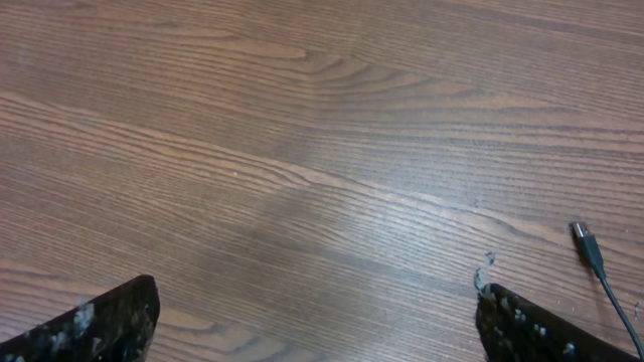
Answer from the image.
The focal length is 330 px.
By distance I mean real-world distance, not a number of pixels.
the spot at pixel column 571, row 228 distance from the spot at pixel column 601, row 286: 2.1 inches
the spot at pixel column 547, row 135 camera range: 12.5 inches
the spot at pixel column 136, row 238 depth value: 12.6 inches
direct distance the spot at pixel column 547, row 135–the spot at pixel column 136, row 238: 16.4 inches
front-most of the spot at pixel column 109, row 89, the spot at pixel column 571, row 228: the spot at pixel column 571, row 228
